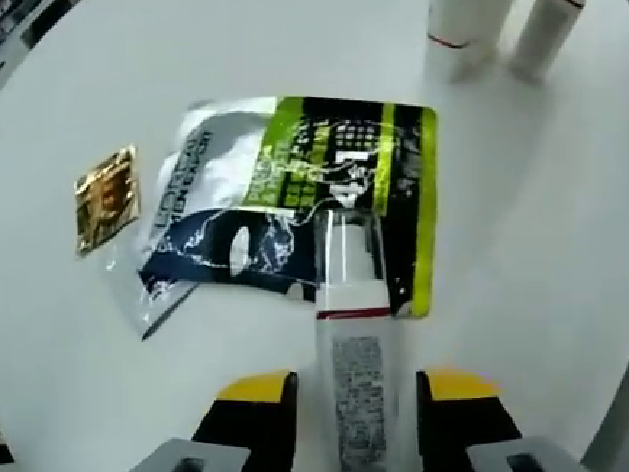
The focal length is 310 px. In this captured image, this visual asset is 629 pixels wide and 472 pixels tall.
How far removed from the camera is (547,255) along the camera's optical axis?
128 millimetres

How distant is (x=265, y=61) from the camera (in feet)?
0.640

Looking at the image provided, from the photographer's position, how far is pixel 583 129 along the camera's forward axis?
5.87 inches

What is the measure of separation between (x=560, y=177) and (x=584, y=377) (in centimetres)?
12.0

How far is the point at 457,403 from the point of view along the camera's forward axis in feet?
0.241

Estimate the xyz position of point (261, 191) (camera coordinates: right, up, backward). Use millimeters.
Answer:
(-27, 23, -156)

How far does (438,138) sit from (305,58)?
0.110m

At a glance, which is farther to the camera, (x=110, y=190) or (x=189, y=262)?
(x=110, y=190)

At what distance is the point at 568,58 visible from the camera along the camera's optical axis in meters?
0.174

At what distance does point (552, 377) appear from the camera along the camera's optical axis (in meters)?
0.108

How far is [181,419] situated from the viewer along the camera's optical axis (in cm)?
12.7

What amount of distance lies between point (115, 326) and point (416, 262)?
17.1cm

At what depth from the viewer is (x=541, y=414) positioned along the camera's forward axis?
0.103 metres

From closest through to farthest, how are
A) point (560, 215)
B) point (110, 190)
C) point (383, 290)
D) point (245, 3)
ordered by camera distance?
point (383, 290)
point (560, 215)
point (110, 190)
point (245, 3)

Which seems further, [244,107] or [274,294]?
[244,107]

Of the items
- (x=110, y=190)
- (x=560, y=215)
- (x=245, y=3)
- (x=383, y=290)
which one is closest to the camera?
(x=383, y=290)

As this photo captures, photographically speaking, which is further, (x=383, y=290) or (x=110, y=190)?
(x=110, y=190)

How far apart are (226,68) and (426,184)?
16.7 cm

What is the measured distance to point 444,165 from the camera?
152 millimetres

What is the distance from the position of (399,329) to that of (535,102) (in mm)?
183

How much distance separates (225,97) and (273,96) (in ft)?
0.115

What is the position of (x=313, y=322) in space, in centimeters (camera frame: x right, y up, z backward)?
(-0.1, -3.9, -13.5)

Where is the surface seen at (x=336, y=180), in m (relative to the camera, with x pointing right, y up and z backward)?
(0.011, 0.028, -0.153)
